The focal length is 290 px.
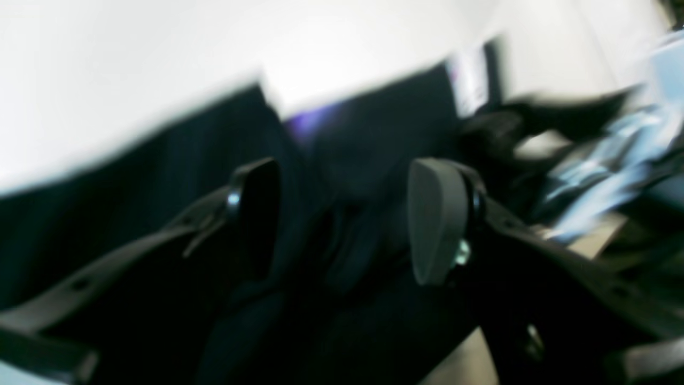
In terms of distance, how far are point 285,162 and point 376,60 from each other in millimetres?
137

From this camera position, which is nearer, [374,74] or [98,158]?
[98,158]

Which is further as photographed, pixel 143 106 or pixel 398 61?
pixel 398 61

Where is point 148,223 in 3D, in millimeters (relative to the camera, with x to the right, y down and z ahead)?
(-125, 17, 181)

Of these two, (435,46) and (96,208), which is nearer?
(96,208)

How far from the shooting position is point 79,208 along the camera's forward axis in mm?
165

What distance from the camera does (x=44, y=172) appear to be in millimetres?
159

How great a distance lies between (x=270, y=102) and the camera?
22.0 cm

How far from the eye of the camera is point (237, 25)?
219 millimetres

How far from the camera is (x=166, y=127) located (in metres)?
0.19

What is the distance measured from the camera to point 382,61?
0.27 metres

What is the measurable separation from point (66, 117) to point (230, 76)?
9.9 centimetres

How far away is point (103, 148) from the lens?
17.3 cm

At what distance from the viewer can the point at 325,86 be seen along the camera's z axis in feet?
0.79

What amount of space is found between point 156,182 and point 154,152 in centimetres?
2.0

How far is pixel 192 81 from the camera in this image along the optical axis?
0.20m

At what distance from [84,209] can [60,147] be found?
37mm

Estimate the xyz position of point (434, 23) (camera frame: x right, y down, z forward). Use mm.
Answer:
(93, -185, 311)

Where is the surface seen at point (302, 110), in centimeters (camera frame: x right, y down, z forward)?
(-3.6, -6.7, 22.8)

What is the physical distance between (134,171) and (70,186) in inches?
1.25
